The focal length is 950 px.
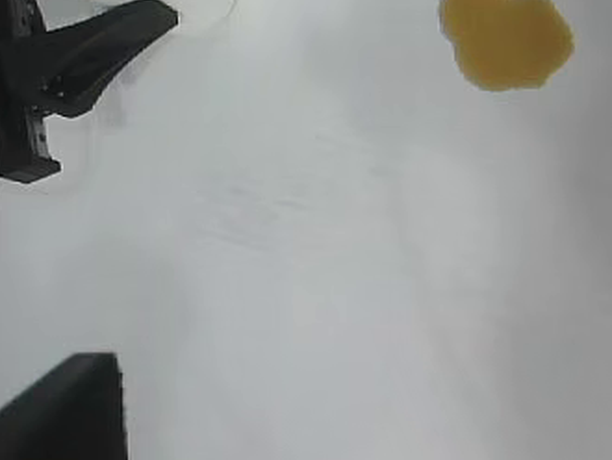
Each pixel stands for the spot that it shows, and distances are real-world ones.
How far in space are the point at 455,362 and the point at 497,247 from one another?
51 mm

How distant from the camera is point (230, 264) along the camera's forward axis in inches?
18.25

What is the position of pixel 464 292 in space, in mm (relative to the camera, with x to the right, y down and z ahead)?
(63, 25, 375)

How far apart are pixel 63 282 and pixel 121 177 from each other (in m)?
0.082

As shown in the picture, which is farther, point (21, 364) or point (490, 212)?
point (21, 364)

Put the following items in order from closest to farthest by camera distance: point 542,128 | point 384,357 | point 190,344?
point 542,128
point 384,357
point 190,344

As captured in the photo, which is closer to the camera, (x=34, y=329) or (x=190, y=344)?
(x=190, y=344)

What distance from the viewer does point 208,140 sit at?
468 mm

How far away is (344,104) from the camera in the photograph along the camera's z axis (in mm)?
410

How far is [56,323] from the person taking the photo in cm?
56.5

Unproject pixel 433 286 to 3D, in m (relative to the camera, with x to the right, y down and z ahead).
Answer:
(0.052, 0.023, 0.385)

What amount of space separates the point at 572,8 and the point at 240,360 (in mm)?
231

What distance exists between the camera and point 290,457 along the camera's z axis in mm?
446

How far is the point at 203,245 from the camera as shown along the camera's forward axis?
0.476m

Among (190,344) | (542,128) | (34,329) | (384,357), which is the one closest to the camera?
(542,128)

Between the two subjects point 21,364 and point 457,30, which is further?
point 21,364

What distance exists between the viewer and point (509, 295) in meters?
0.362

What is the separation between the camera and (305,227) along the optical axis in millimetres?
430

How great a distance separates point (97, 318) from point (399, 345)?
0.679 feet

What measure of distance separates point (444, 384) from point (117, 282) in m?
0.211

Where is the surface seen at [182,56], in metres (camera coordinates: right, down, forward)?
(-0.061, -0.087, 0.477)

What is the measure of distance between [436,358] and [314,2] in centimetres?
16.4

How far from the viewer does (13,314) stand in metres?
0.595
